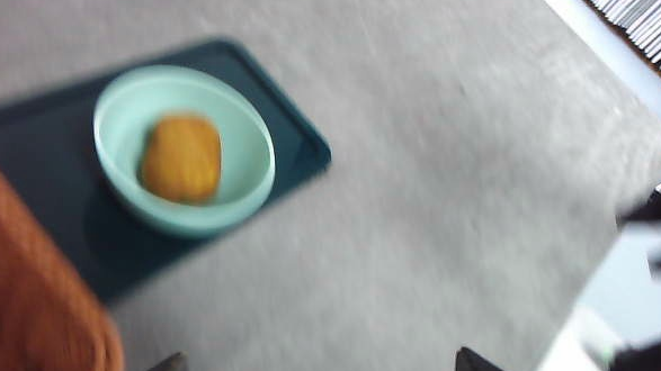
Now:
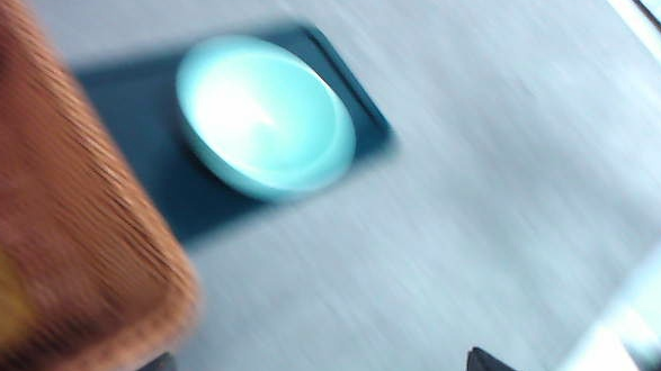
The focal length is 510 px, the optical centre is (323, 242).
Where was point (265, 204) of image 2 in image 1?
[201, 241]
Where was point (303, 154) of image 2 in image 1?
[237, 186]
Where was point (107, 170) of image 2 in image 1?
[16, 229]
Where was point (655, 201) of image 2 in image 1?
[603, 195]
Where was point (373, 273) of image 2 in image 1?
[321, 300]
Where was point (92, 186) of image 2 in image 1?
[4, 246]
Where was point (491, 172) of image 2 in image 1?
[436, 183]
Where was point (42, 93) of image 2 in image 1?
out of view
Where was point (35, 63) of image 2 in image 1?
out of view
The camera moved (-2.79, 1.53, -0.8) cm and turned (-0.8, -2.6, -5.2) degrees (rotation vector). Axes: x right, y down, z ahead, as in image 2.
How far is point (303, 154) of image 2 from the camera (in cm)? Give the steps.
Same point in image 1: (237, 186)
Lens distortion: small
Corrected for the turn = (237, 186) rotated by (0.8, 2.6, 5.2) degrees = (266, 173)
Shift in x = 266 − 303 = -37 px
Pixels from centre = 266 − 323 = -57 px
Depth = (focal length × move right − pixels from centre × move ahead) / shift = (510 × (-2.79) − (-57) × (-0.8)) / (-37) = (-1422.9 − 45.6) / (-37) = -1468.5 / (-37) = 39.7 cm
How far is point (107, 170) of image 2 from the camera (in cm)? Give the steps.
Same point in image 1: (16, 229)
Lens distortion: small
Corrected for the turn = (16, 229) rotated by (0.8, 2.6, 5.2) degrees = (49, 196)
Shift in x = 49 − 107 = -58 px
Pixels from centre = 49 − 323 = -274 px
Depth = (focal length × move right − pixels from centre × move ahead) / shift = (510 × (-2.79) − (-274) × (-0.8)) / (-58) = (-1422.9 − 219.2) / (-58) = -1642.1 / (-58) = 28.3 cm
